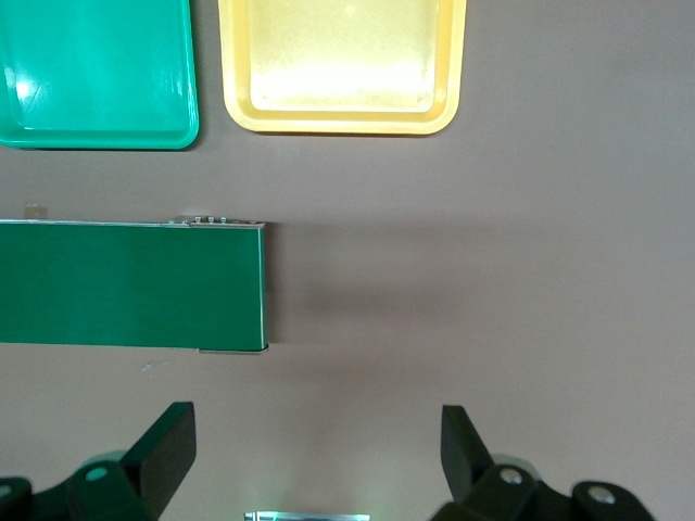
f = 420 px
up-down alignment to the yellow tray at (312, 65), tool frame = 25.0 centimeters up
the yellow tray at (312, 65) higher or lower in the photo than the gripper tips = higher
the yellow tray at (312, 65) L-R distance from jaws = 3.0 centimeters left
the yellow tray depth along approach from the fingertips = 35.5 centimeters
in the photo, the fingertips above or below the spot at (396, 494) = above
